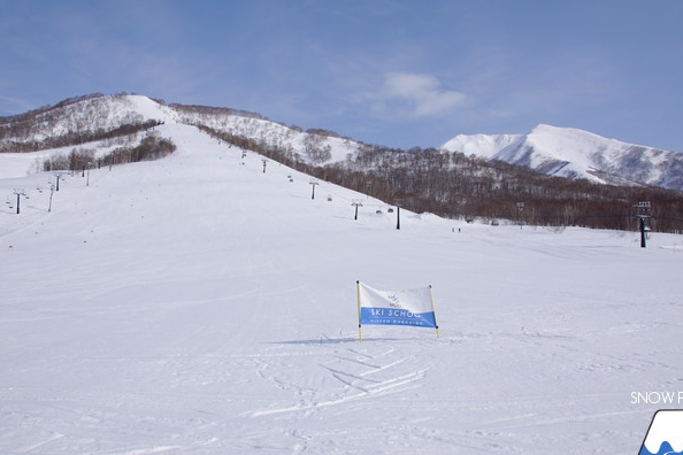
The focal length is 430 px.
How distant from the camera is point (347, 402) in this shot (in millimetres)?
7337

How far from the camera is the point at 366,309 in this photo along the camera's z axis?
12.2m

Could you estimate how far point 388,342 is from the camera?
12.0 meters

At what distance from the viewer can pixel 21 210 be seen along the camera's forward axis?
60.3m

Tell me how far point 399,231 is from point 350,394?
164ft

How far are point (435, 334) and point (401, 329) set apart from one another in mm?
1550

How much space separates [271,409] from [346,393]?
4.81 feet

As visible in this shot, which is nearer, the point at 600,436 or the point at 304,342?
the point at 600,436

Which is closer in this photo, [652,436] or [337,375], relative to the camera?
[652,436]

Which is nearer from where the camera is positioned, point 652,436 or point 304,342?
point 652,436

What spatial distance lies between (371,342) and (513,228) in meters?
73.5

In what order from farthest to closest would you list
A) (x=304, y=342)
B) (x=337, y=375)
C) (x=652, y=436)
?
(x=304, y=342)
(x=337, y=375)
(x=652, y=436)

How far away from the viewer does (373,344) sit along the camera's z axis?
1184 cm

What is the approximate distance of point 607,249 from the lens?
143 feet

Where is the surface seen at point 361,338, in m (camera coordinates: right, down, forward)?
(0.56, 3.14, 12.27)

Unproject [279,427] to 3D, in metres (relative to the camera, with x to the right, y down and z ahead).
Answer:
(-0.90, 2.92, 6.27)

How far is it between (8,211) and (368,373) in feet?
232

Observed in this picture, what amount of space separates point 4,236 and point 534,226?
82.6m

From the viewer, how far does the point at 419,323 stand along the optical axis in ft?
39.5

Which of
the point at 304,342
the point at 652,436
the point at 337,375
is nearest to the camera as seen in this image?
the point at 652,436

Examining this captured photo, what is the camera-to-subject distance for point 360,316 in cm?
1217

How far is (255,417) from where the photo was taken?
21.8 feet

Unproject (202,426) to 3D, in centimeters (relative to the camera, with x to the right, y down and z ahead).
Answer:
(-204, 293, 627)
